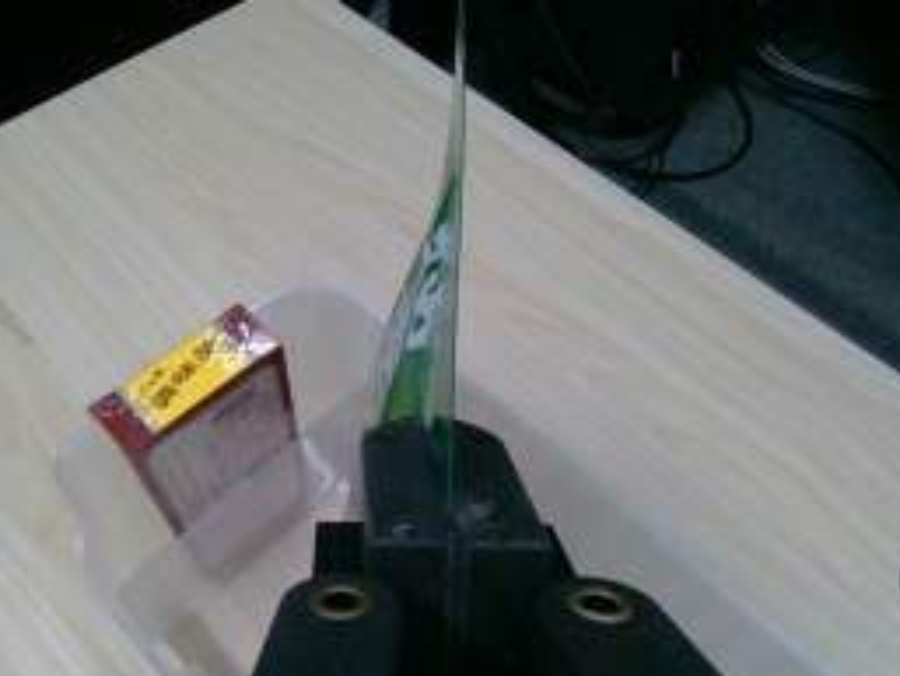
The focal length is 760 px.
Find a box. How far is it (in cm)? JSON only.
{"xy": [197, 418], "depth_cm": 23.6}
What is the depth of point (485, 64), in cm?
140.1
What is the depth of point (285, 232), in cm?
43.1
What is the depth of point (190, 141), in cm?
47.1
